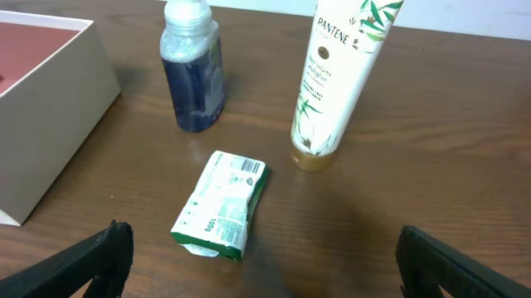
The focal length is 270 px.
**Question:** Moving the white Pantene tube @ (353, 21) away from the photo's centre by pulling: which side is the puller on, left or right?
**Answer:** right

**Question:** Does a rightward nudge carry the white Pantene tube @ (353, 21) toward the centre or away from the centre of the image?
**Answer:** away from the centre

